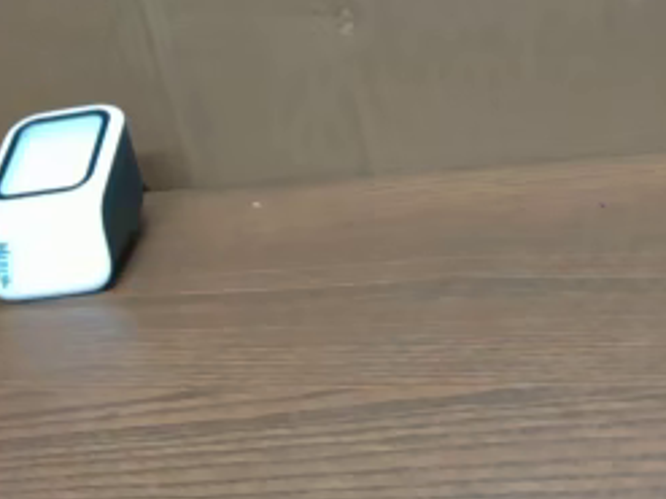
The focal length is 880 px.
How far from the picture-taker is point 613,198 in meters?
0.551

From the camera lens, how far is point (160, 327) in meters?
0.515

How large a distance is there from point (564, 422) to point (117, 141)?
35.4 centimetres

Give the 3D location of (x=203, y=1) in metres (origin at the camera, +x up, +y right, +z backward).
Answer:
(0.180, -0.093, -0.627)

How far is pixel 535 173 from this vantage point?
0.605 meters

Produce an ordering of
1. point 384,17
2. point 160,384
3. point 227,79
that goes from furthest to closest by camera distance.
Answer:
point 227,79 → point 384,17 → point 160,384

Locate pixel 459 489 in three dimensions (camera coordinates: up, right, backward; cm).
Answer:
(-9.6, 5.1, -35.5)

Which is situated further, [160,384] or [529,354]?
[160,384]

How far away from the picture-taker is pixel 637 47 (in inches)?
22.34

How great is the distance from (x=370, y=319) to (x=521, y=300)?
0.269 ft

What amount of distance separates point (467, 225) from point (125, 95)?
0.972 feet

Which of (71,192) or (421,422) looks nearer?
(421,422)

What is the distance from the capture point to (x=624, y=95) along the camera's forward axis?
23.05 inches

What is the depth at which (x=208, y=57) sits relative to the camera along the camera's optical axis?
64.7cm

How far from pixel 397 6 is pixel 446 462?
0.339m

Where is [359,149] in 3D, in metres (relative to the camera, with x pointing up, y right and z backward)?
(0.075, 0.021, -0.652)

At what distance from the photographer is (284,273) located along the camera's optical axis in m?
0.544

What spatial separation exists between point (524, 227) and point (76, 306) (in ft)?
0.937

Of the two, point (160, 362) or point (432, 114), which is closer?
point (160, 362)

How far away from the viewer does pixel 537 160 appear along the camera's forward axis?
62.2 cm

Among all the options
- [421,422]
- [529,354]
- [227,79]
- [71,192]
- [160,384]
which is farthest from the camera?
[227,79]

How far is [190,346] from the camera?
49.0 cm

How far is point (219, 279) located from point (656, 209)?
0.274 meters
